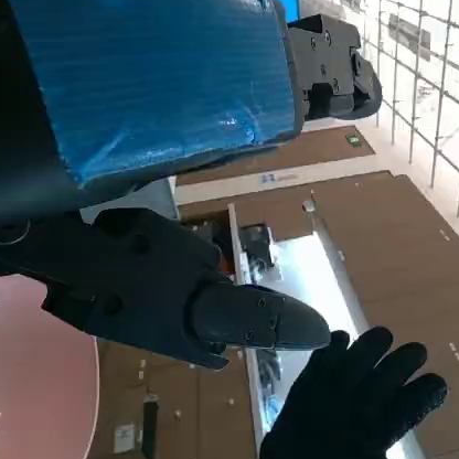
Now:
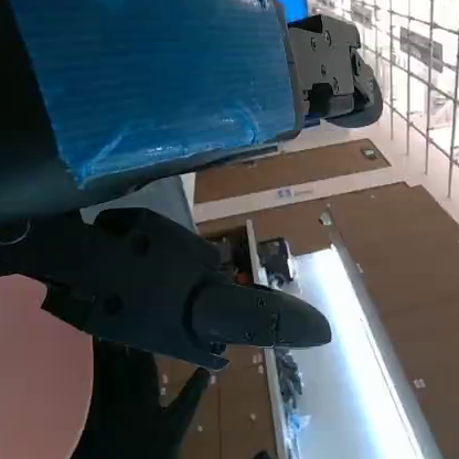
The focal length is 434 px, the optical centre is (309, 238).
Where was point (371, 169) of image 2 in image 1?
[355, 156]
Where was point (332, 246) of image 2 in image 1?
[315, 233]
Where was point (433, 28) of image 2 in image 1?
[422, 15]
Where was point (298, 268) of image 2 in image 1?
[279, 254]
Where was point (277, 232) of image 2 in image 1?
[259, 217]
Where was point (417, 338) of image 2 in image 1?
[397, 326]
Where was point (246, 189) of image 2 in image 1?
[229, 172]
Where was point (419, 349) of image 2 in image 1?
[399, 337]
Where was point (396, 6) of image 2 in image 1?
out of view
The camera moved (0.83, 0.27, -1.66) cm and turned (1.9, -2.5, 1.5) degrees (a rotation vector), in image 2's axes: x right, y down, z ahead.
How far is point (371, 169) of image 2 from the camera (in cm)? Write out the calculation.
Same point in image 1: (355, 156)
Lens distortion: small
Corrected for the turn = (355, 156) rotated by (-1.9, 2.5, -1.5) degrees = (372, 169)
Shift in x = 372 - 371 = 1 px, too small to triangulate
Estimated depth ≈ 464.3 cm
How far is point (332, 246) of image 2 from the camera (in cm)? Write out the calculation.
Same point in image 1: (315, 233)
Lens distortion: small
Corrected for the turn = (315, 233) rotated by (-1.9, 2.5, -1.5) degrees = (334, 247)
Shift in x = 334 - 332 = 2 px, too small to triangulate
Estimated depth ≈ 366.9 cm
